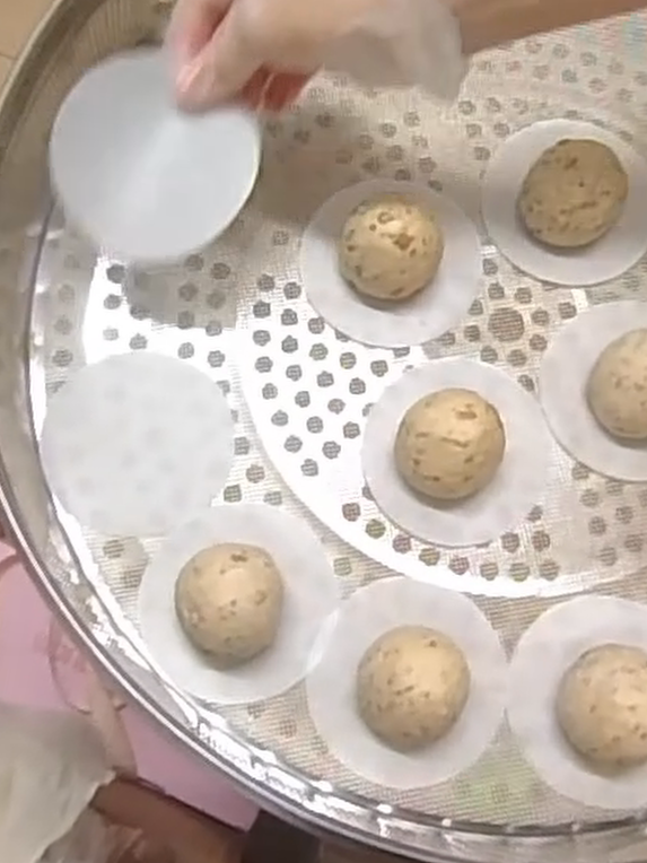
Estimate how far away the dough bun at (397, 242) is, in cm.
46.3
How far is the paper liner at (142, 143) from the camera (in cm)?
42.2
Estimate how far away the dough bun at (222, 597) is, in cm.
42.0
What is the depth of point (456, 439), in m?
0.41
